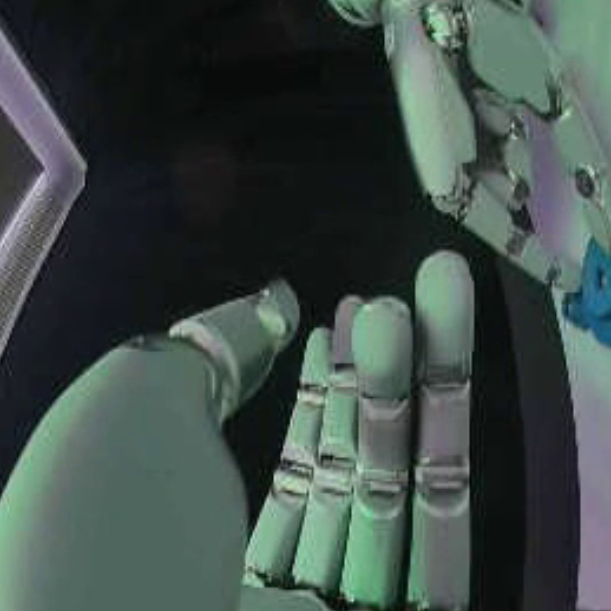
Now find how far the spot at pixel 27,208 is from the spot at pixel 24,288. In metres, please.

A string stretched from the spot at pixel 24,288 to the spot at pixel 27,208 would measure 0.304 metres.

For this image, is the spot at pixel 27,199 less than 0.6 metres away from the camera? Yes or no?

no

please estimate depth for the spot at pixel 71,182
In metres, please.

The camera sees the spot at pixel 71,182 at a depth of 1.302 metres.

